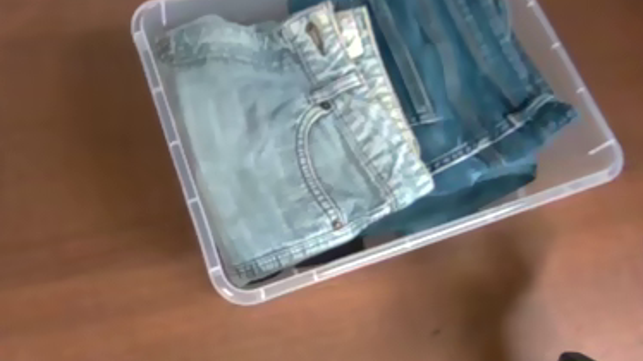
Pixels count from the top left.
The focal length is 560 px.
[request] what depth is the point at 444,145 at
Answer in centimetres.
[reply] In this image, the depth of the point at 444,145 is roughly 50.1 cm.
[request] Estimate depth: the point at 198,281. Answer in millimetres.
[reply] The point at 198,281 sits 536 mm from the camera.
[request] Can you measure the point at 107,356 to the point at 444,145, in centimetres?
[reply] The real-world distance between the point at 107,356 and the point at 444,145 is approximately 35.8 cm.
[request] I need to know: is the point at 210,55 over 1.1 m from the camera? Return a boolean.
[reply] False
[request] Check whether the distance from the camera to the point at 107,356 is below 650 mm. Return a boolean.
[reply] True
